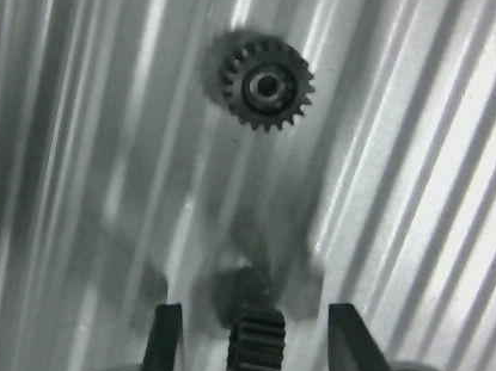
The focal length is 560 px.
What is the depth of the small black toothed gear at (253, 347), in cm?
14.5
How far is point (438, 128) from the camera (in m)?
0.146
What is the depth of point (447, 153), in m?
0.149
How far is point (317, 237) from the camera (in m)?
0.154
